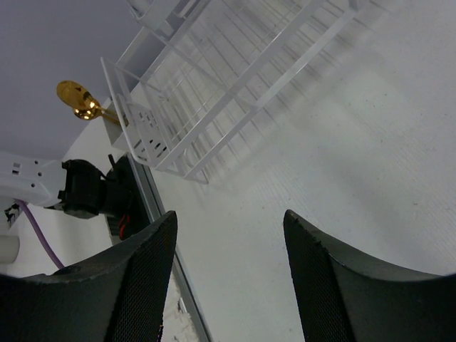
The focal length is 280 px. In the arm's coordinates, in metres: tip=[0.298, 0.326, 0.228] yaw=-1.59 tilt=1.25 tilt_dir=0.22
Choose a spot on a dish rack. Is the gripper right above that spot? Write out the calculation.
Dish rack: pixel (235, 51)
Going straight down, the gripper lands at: (342, 237)
Error right in the picture ≈ -0.141 m
Error up in the picture ≈ 0.321 m
Picture right, in the arm's axes = (cos(yaw), sin(yaw)) = (cos(-1.59), sin(-1.59)) = (-0.019, -1.000)
Picture up, in the arm's axes = (-sin(yaw), cos(yaw)) = (1.000, -0.019)
Move = error right × picture right + error up × picture up = -0.141 × (-0.019, -1.000) + 0.321 × (1.000, -0.019) = (0.324, 0.135) m
New position = tip + move = (0.298, 0.326) + (0.324, 0.135) = (0.622, 0.461) m
Distance to move = √(0.324² + 0.135²) = 0.351 m
Lined up (within 0.02 m)? 0.351 ≥ 0.02, so no
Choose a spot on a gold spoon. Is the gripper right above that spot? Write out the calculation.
Gold spoon: pixel (72, 92)
Going straight down, the gripper lands at: (342, 237)
Error right in the picture ≈ -0.329 m
Error up in the picture ≈ 0.219 m
Picture right, in the arm's axes = (cos(yaw), sin(yaw)) = (cos(-1.59), sin(-1.59)) = (-0.019, -1.000)
Picture up, in the arm's axes = (-sin(yaw), cos(yaw)) = (1.000, -0.019)
Move = error right × picture right + error up × picture up = -0.329 × (-0.019, -1.000) + 0.219 × (1.000, -0.019) = (0.225, 0.325) m
New position = tip + move = (0.298, 0.326) + (0.225, 0.325) = (0.523, 0.651) m
Distance to move = √(0.225² + 0.325²) = 0.395 m
Lined up (within 0.02 m)? 0.395 ≥ 0.02, so no
